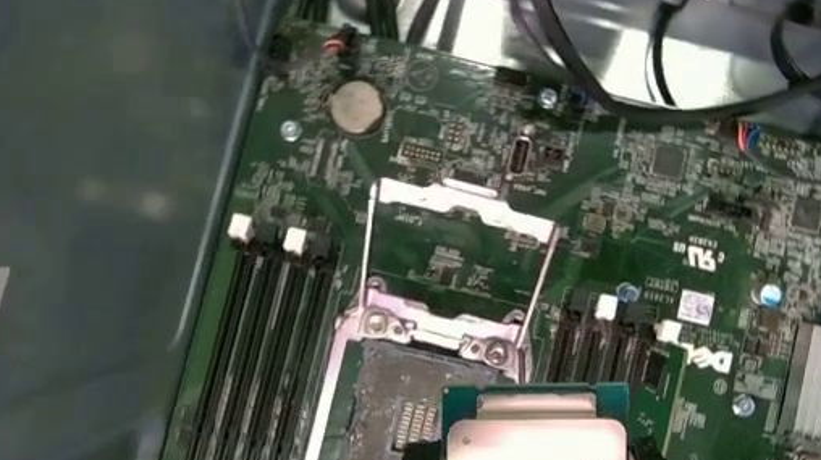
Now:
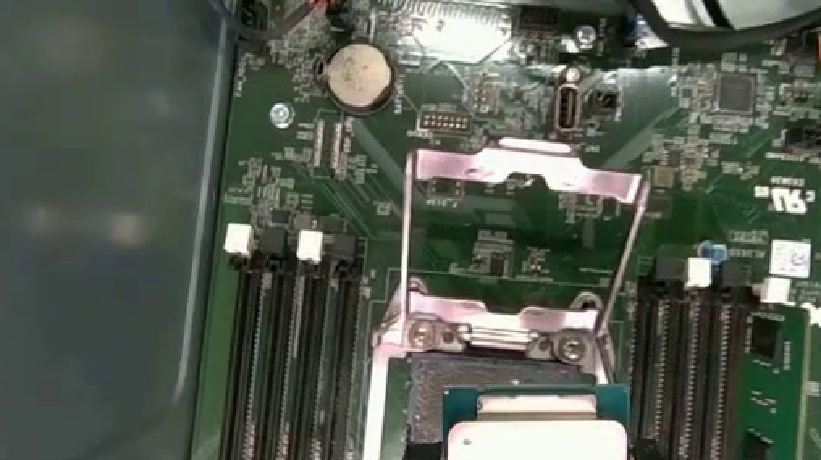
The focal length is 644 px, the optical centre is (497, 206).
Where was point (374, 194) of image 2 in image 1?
[355, 205]
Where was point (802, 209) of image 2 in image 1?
[712, 266]
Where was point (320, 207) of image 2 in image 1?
[311, 209]
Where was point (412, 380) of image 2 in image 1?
[363, 360]
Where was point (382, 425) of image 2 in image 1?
[333, 393]
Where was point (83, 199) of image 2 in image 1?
[124, 183]
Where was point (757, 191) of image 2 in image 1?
[675, 246]
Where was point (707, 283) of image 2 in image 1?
[612, 316]
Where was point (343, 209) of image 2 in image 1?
[329, 213]
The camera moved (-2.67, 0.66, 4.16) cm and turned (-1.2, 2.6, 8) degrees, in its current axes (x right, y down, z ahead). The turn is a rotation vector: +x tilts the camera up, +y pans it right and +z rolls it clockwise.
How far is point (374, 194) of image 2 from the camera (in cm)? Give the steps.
Same point in image 1: (355, 205)
Lens distortion: small
Without the rotation = (355, 205) rotated by (1.2, -2.6, -8) degrees = (324, 214)
Shift in x = 324 - 374 = -50 px
Pixels from centre = 324 - 497 = -173 px
Depth = (focal length · move right - pixels from centre · move ahead) / shift = (644 · (-2.67) - (-173) · 4.16) / (-50) = (-1719.48 - (-719.68)) / (-50) = -999.8 / (-50) = 20.0 cm
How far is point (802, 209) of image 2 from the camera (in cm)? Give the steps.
Same point in image 1: (712, 266)
Lens distortion: small
Without the rotation = (712, 266) rotated by (1.2, -2.6, -8) degrees = (685, 224)
Shift in x = 685 - 802 = -117 px
Pixels from centre = 685 - 497 = 188 px
Depth = (focal length · move right - pixels from centre · move ahead) / shift = (644 · (-2.67) - 188 · 4.16) / (-117) = (-1719.48 - 782.08) / (-117) = -2501.56 / (-117) = 21.4 cm
